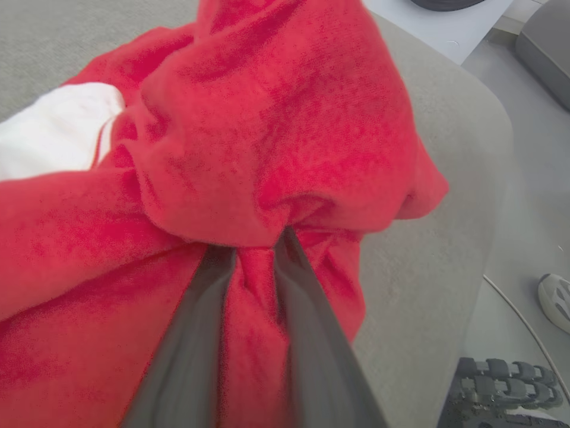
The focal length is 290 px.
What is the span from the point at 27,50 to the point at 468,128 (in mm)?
354

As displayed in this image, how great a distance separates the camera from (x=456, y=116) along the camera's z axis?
10.91 inches

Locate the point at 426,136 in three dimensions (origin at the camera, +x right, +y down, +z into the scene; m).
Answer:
(0.121, -0.067, 0.255)

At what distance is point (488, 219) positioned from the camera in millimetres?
230

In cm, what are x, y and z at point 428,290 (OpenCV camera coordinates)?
(8.8, 4.7, 18.5)

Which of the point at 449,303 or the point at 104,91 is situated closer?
the point at 104,91

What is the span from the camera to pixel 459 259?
204 millimetres

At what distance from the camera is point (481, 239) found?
21.8cm

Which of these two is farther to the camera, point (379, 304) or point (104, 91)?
point (379, 304)

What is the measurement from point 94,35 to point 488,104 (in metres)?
0.362

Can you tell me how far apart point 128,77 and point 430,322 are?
0.215 m

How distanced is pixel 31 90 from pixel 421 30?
0.485 m

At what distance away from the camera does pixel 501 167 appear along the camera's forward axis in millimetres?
260

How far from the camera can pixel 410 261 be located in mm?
192

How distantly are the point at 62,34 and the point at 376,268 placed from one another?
0.268m

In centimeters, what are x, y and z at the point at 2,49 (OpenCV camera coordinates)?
(-18.5, -10.7, 16.5)

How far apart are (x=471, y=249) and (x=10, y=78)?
0.317m

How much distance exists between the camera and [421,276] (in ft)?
0.619

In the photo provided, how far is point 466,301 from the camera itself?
18.9 cm

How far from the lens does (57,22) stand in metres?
0.194
